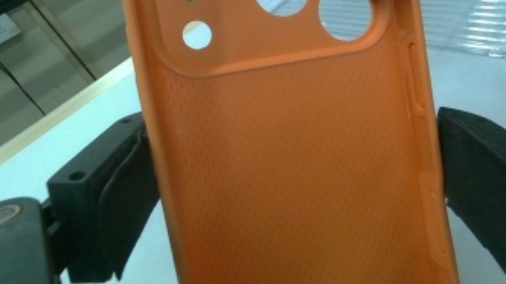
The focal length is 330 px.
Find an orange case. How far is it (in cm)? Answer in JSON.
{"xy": [290, 118], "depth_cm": 8.2}
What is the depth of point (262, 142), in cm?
8.1
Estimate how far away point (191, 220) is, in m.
0.079
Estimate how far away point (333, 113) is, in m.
0.084
